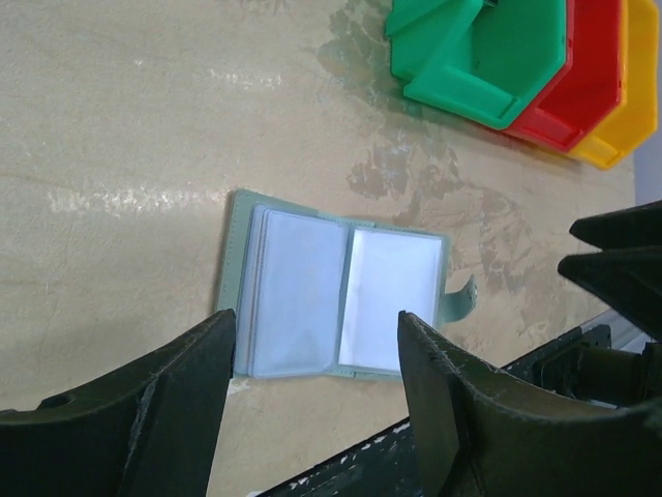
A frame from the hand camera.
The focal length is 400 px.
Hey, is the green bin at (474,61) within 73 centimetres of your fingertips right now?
Yes

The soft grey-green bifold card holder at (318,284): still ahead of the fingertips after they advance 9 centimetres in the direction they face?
No

